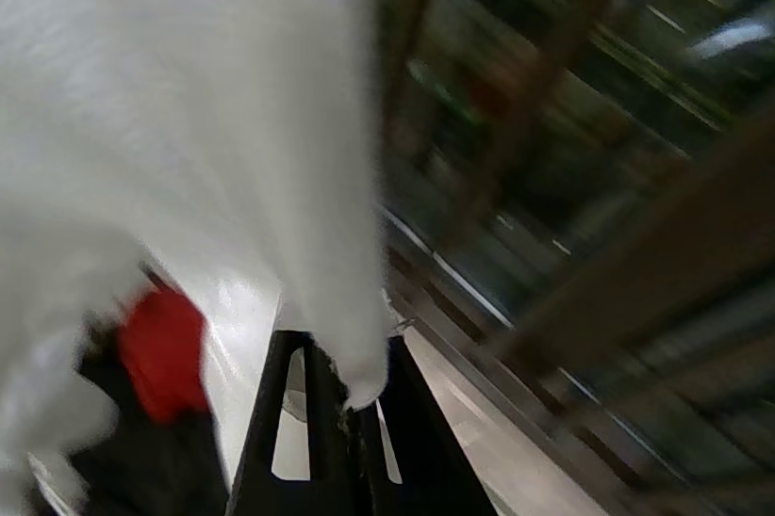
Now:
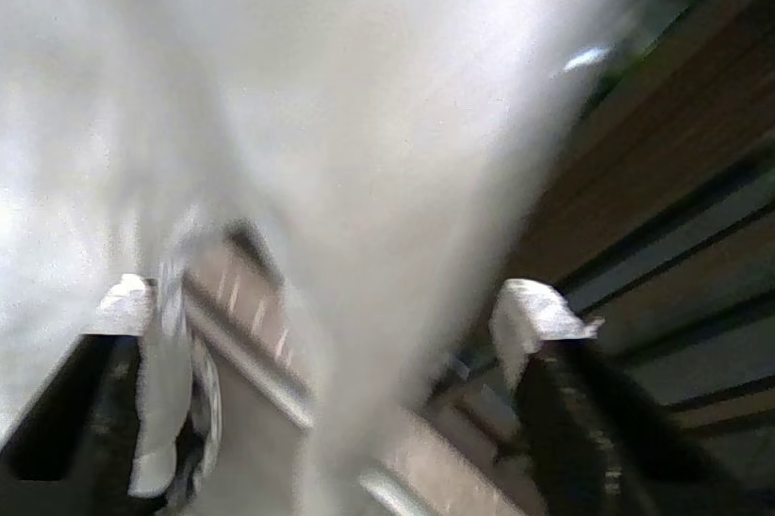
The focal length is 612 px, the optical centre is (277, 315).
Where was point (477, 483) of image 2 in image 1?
out of view
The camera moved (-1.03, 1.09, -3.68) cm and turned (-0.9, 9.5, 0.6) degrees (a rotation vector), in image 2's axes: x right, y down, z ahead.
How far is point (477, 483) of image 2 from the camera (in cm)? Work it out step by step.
Match in image 1: out of view, so can't triangulate
Depth by eye ~ 85.5 cm
